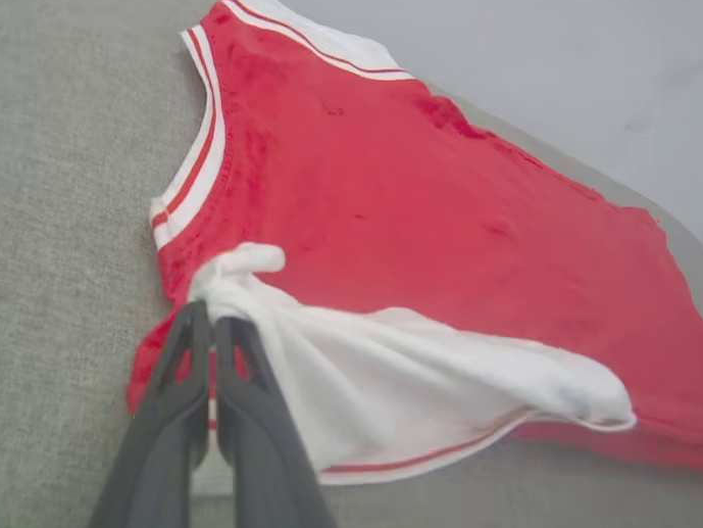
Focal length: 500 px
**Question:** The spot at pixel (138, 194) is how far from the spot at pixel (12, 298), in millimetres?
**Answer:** 68

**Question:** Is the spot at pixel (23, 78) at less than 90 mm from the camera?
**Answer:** Nope

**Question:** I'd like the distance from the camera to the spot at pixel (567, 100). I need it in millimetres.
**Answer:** 821

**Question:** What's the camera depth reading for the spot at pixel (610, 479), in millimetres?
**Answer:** 275

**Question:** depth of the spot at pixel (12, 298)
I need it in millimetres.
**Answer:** 138

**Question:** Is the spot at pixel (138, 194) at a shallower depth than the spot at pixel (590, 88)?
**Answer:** Yep

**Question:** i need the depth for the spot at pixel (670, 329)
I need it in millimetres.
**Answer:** 405

